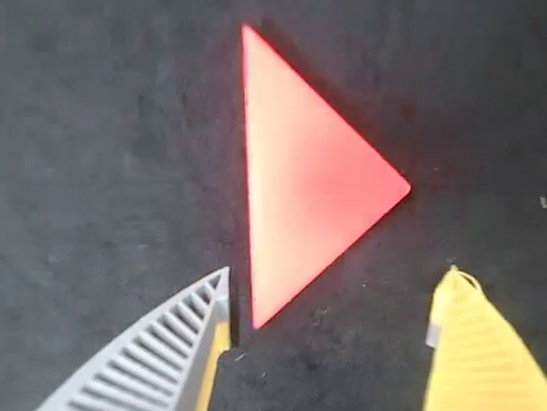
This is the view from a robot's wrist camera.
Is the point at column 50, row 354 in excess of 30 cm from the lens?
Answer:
no
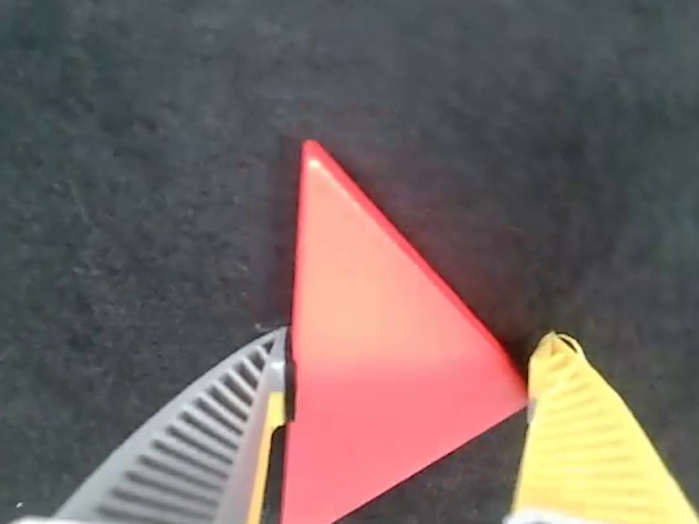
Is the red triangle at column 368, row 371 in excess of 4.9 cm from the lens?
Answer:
yes
